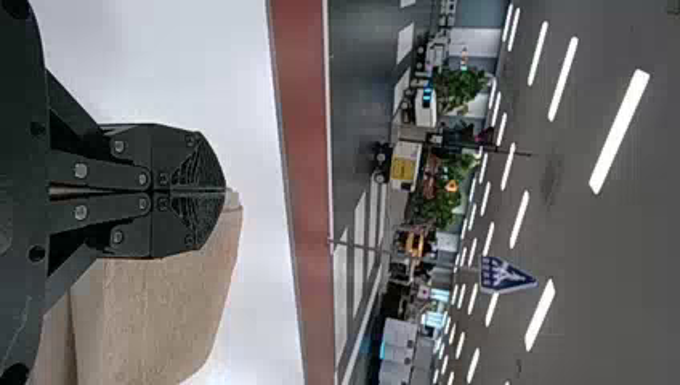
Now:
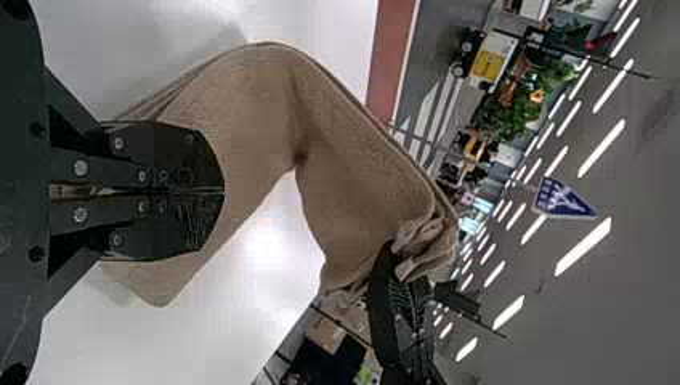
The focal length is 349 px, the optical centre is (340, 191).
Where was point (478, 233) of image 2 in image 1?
[445, 325]
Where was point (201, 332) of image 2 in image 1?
out of view
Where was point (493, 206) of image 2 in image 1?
[449, 293]
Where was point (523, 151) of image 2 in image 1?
[459, 235]
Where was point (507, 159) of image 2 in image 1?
[448, 245]
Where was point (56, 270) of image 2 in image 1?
on the gripper
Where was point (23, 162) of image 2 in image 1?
on the gripper
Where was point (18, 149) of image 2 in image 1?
on the gripper
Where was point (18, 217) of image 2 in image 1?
on the gripper
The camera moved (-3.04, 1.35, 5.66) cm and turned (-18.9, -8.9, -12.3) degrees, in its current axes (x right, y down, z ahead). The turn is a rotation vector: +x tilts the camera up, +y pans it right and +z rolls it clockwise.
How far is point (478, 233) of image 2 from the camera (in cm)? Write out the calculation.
Same point in image 1: (445, 325)
Lens distortion: small
With the camera's turn undone = (445, 325) rotated by (18.9, 8.9, 12.3) degrees = (478, 232)
Shift in y = 232 − 233 = -1 px, too small to triangulate
Estimated depth ≈ 839.3 cm
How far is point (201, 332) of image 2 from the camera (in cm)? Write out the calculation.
Same point in image 1: out of view, so can't triangulate
Estimated depth ≈ 44.1 cm
